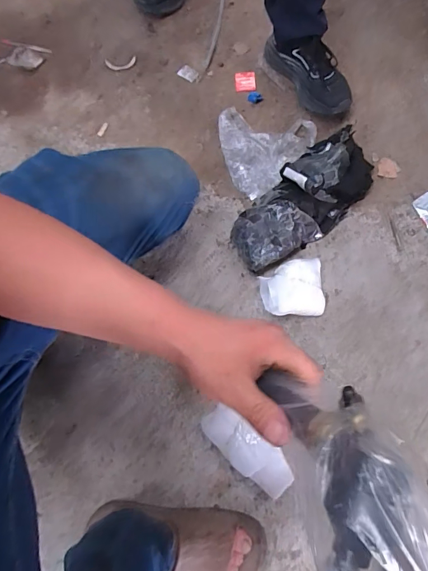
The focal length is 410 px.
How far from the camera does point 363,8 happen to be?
3.021 ft

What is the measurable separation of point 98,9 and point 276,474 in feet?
3.449

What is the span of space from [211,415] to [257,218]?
0.355 meters

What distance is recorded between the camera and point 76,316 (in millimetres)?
370

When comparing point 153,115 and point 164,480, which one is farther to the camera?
point 153,115

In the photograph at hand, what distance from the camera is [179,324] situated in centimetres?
35.1

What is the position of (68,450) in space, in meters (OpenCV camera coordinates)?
(-0.230, 0.264, 0.767)

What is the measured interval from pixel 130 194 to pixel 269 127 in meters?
0.436

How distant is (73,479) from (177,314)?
530mm

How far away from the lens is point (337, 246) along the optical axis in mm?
783

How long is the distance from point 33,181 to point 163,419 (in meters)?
0.451

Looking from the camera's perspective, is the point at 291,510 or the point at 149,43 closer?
the point at 291,510

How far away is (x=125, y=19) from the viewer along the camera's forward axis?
940 millimetres

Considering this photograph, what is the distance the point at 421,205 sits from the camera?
0.789 m

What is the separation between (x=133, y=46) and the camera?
938 mm

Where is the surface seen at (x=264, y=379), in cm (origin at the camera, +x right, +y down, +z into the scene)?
(4.7, 7.6, 35.1)

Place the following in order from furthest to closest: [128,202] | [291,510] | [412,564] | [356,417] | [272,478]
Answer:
1. [291,510]
2. [272,478]
3. [128,202]
4. [356,417]
5. [412,564]

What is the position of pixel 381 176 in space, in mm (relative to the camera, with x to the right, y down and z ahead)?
(368, -239, 814)

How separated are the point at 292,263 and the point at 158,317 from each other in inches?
17.43

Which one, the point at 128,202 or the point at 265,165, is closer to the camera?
the point at 128,202

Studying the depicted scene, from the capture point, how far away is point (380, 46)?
0.887 metres

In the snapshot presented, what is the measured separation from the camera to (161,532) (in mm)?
652

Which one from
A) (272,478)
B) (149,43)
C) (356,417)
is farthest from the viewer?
(149,43)
